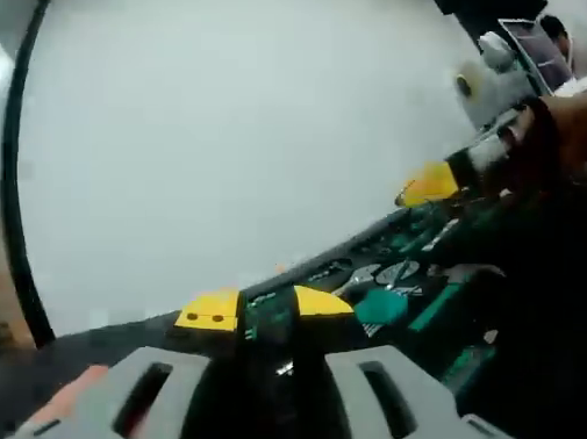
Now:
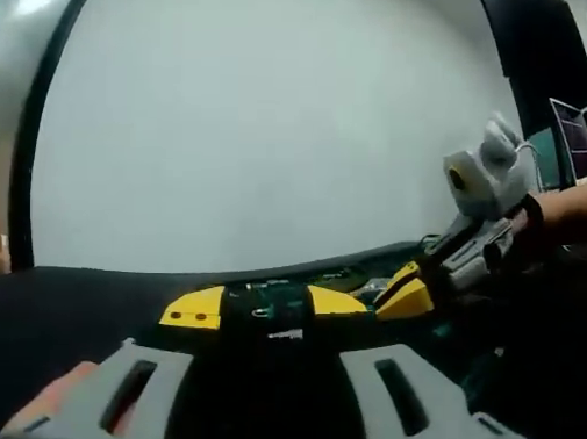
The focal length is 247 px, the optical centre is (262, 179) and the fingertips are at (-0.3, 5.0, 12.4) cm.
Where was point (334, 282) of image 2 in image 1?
[320, 282]
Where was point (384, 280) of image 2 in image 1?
[370, 268]
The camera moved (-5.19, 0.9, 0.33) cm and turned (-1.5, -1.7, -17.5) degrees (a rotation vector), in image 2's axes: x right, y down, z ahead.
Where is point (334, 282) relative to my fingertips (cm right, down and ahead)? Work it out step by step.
Same point in image 1: (320, 282)
Lens distortion: too large to triangulate
Depth by eye ≈ 31.9 cm
Right of the camera ≈ 10.3 cm
Down from the camera ≈ 14.7 cm
From the fingertips = (right, down, depth) − fingertips = (10.3, 14.7, 31.9) − (-0.3, 5.0, 12.4) = (10.6, 9.7, 19.5) cm
Between the fingers? no
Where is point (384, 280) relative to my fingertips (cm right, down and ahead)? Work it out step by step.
Same point in image 1: (370, 268)
Lens distortion: too large to triangulate
Depth by eye ≈ 29.1 cm
Right of the camera ≈ 17.0 cm
Down from the camera ≈ 14.0 cm
From the fingertips = (right, down, depth) − fingertips = (17.0, 14.0, 29.1) − (-0.3, 5.0, 12.4) = (17.3, 9.0, 16.7) cm
Between the fingers? no
